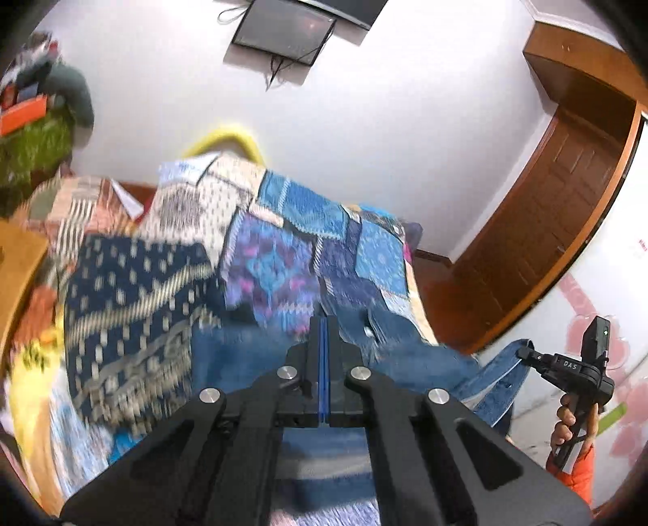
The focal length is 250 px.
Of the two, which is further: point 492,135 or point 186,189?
point 492,135

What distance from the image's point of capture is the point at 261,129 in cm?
109.7

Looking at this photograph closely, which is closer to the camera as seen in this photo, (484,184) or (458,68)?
(458,68)

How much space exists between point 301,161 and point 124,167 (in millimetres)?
1014

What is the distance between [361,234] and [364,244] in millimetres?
31

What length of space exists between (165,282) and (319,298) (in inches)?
9.80

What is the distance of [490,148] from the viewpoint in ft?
4.779

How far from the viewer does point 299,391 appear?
0.252 feet

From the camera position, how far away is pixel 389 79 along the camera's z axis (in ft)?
3.368

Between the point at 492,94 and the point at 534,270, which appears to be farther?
the point at 534,270

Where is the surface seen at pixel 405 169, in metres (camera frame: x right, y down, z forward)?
(0.519, -0.596, 1.466)

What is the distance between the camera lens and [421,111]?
1191 mm

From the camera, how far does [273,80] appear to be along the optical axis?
3.052 ft

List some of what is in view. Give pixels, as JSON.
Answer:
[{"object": "wooden door", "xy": [567, 194]}]

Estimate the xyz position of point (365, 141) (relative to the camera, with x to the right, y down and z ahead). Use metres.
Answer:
(0.227, -0.678, 1.279)

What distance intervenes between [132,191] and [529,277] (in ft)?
7.815

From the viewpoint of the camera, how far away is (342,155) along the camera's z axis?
4.304 feet

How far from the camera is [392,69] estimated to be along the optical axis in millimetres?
986
